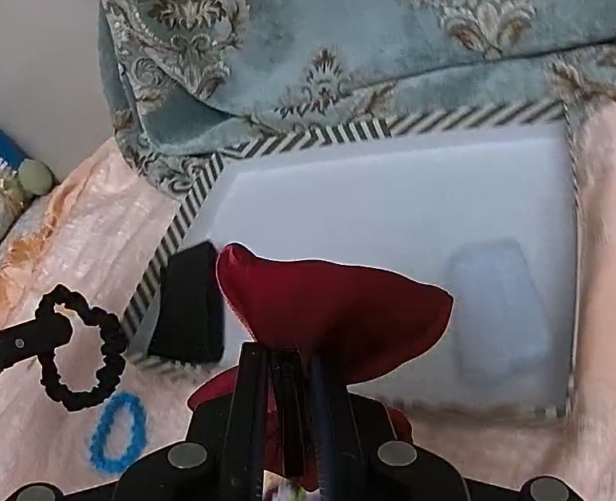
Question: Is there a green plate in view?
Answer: No.

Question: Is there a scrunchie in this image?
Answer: Yes.

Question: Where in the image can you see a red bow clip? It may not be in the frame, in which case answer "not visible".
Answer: (330,299)

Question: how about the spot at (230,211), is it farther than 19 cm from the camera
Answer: Yes.

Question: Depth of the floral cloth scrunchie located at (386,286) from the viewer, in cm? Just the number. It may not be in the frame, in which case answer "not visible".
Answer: not visible

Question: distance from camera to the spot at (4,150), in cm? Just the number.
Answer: 80.7

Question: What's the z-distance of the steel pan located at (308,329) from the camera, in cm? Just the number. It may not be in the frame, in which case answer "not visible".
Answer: not visible

